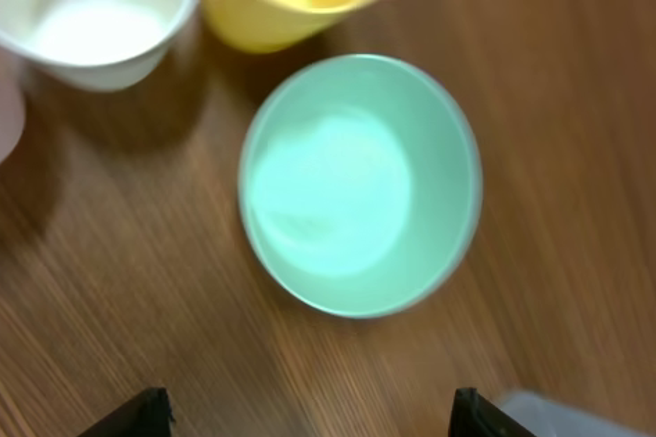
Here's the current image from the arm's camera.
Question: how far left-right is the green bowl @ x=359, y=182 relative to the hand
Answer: Right 2.7 centimetres.

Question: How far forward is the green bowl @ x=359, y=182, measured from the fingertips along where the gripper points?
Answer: 17.7 centimetres.

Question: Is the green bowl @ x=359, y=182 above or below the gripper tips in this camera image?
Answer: Above.

